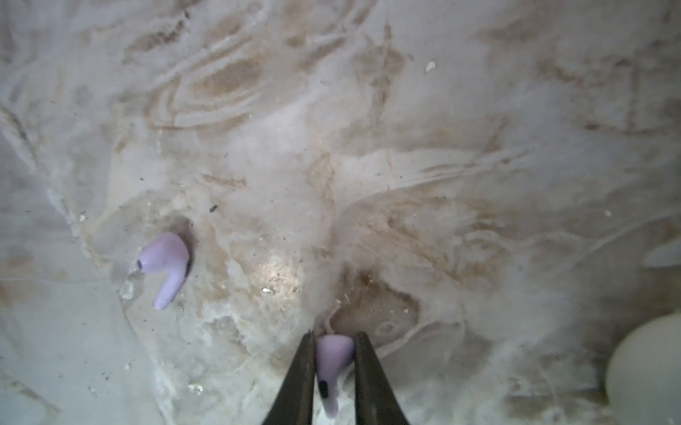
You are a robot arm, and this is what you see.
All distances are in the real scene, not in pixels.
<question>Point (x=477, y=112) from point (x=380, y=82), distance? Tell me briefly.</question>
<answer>Roughly 3.5 cm.</answer>
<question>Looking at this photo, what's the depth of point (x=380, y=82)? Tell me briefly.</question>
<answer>Around 8.4 cm.</answer>
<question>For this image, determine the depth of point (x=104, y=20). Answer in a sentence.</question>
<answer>The depth is 9.4 cm.</answer>
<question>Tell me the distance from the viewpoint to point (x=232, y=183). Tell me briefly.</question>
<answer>Estimated at 9.5 cm.</answer>
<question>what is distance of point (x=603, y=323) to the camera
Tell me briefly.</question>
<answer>Close to 8.5 cm.</answer>
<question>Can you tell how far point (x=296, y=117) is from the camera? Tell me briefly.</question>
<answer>Around 8.9 cm.</answer>
